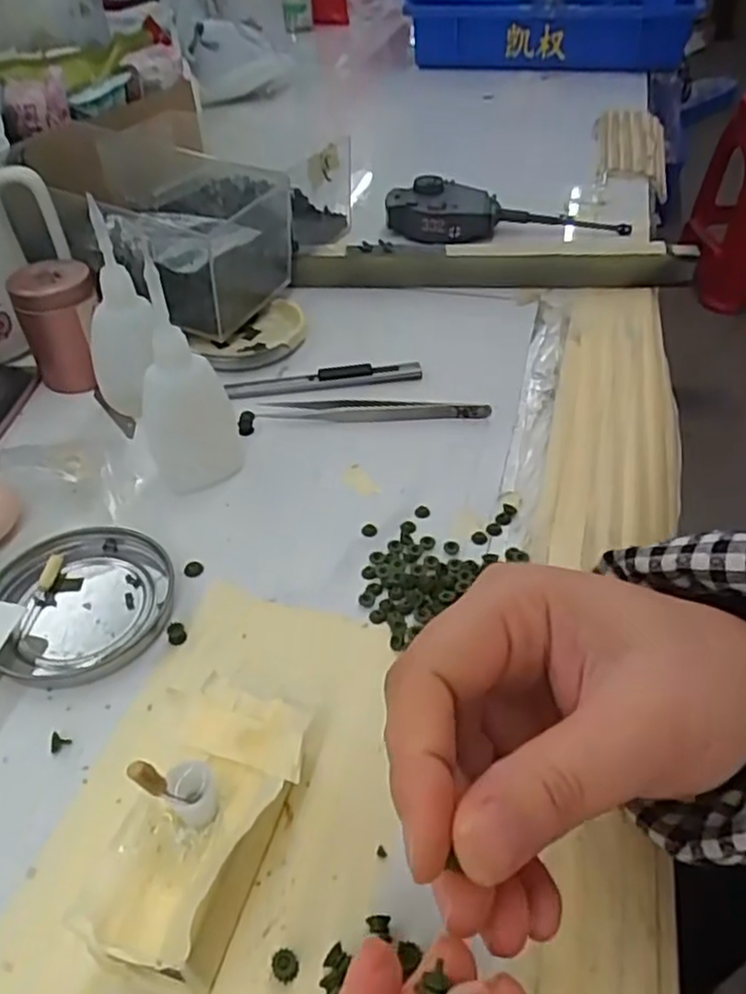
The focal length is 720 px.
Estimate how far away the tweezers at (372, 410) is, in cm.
40.1
